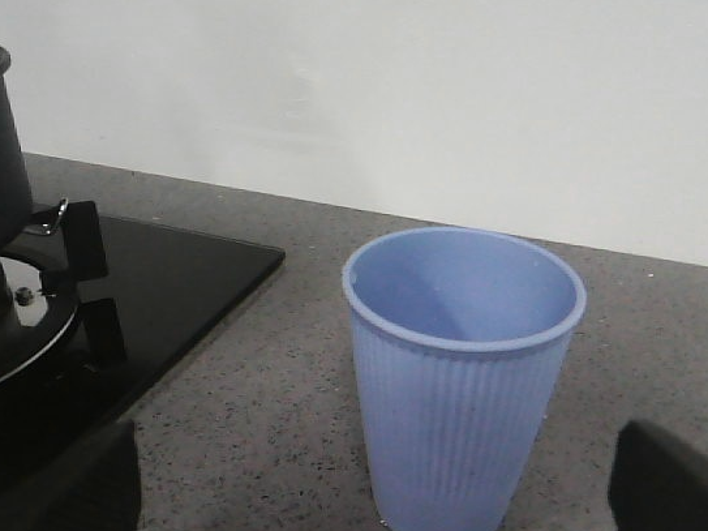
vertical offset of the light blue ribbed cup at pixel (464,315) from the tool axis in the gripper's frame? Down: 2.4 cm.
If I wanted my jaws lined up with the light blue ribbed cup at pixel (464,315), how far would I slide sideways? Right: 3.2 cm.
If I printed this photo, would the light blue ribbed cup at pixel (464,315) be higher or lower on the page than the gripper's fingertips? Higher.
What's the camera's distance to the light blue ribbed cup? 24.9 cm.
